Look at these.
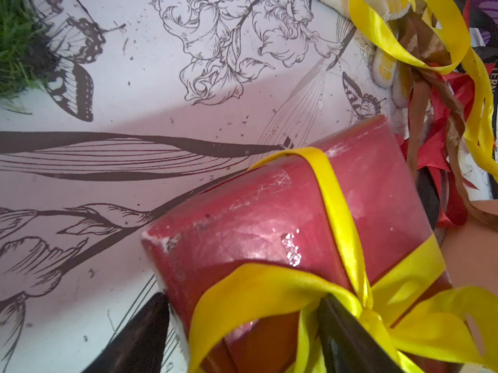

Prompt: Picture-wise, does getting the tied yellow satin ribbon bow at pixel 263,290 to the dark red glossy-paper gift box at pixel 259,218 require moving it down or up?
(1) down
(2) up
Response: (2) up

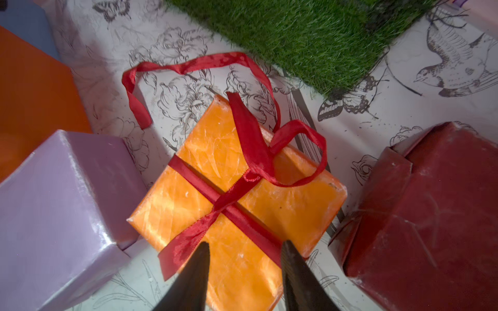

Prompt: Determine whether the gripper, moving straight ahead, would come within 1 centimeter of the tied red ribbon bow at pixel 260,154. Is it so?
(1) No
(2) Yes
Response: (1) No

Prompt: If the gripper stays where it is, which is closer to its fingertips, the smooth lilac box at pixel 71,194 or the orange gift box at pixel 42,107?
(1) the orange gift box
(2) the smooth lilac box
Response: (2) the smooth lilac box

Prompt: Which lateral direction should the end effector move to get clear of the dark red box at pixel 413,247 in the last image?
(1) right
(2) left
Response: (2) left

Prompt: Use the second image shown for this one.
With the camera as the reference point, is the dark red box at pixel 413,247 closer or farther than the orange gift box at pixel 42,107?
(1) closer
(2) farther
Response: (1) closer

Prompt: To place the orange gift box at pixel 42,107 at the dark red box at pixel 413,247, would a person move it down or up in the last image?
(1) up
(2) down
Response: (2) down

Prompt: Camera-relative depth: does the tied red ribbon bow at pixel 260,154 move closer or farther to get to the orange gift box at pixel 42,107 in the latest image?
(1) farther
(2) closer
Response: (1) farther

